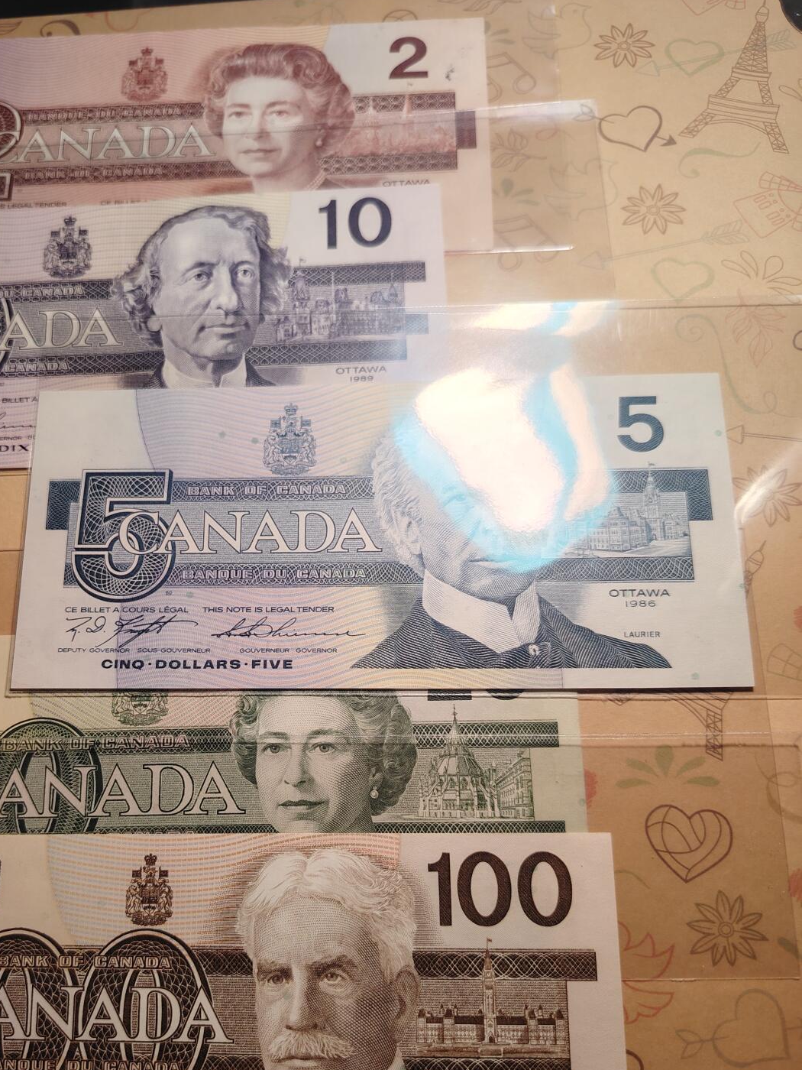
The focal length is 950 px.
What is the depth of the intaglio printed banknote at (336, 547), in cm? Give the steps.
Edges: (24, 529), (737, 529)
True size ≈ 15.3 cm
Size in the image = 737 − 24 = 713 px
Depth = focal length × true size / size in the image = 950 × 15.3 / 713 = 20.4 cm
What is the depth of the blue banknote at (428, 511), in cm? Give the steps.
Edges: (25, 529), (737, 529)
True size ≈ 15.3 cm
Size in the image = 737 − 25 = 712 px
Depth = focal length × true size / size in the image = 950 × 15.3 / 712 = 20.4 cm
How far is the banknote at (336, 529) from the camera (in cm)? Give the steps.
Edges: (24, 529), (736, 529)
True size ≈ 15.3 cm
Size in the image = 736 − 24 = 712 px
Depth = focal length × true size / size in the image = 950 × 15.3 / 712 = 20.4 cm
